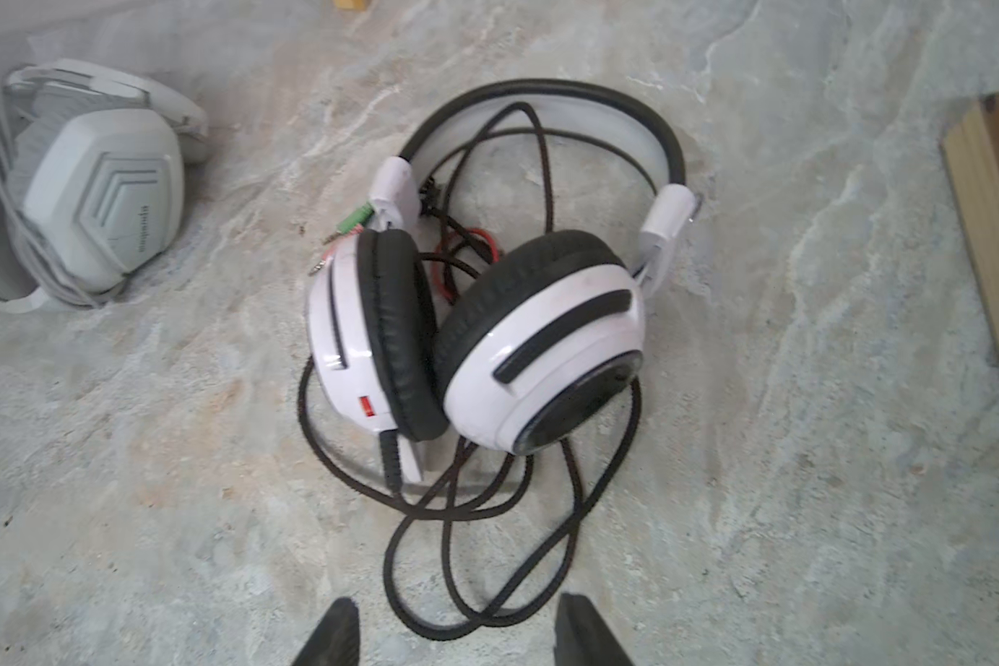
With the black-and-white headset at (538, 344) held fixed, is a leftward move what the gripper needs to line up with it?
No.
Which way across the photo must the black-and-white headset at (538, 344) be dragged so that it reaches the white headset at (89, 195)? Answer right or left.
left
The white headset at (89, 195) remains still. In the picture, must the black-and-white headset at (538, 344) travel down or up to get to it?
up
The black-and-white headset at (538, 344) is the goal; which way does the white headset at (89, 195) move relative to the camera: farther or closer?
closer
